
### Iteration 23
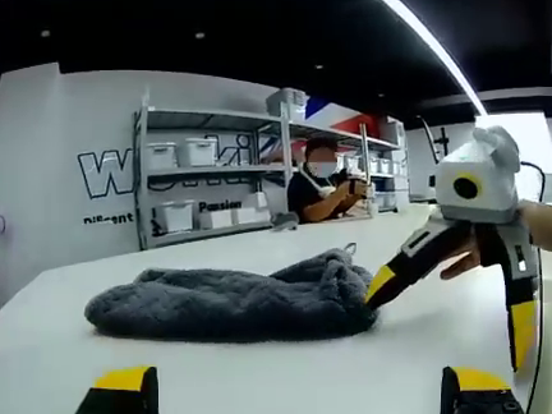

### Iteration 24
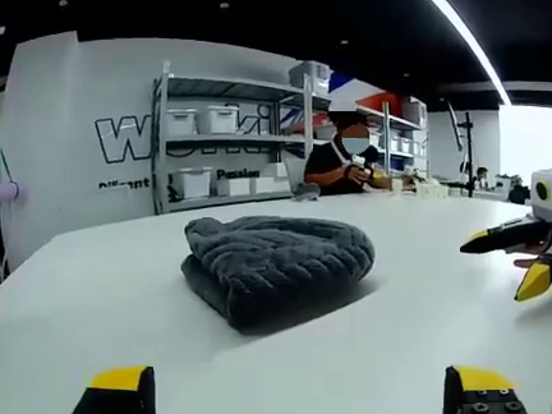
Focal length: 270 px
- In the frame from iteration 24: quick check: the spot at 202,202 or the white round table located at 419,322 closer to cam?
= white round table located at 419,322
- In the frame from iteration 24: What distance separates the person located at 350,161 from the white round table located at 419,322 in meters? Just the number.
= 1.57
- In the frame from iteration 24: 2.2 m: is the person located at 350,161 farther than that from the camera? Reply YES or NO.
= NO
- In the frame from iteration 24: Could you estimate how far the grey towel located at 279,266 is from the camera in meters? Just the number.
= 0.23
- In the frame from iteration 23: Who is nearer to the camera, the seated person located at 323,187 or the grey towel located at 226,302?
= grey towel
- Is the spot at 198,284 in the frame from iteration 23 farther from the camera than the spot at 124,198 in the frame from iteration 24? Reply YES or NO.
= NO
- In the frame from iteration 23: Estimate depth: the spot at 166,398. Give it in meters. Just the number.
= 0.16
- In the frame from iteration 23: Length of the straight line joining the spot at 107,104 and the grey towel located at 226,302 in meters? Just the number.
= 3.27
